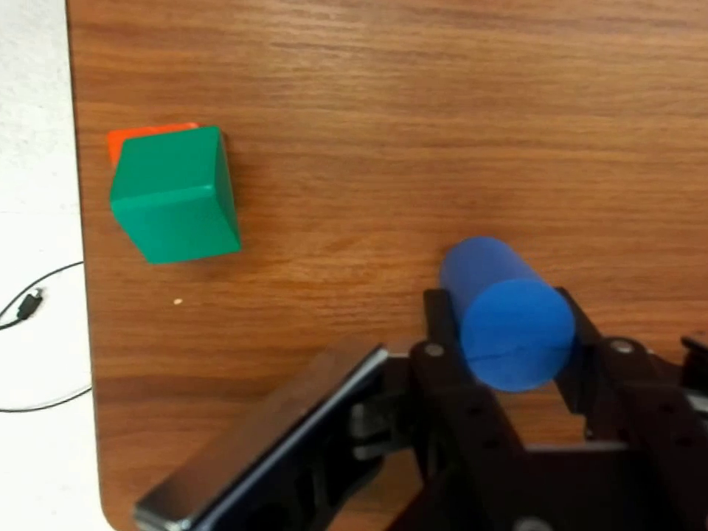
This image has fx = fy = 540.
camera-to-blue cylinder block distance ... 142 mm
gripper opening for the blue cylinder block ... 28 mm
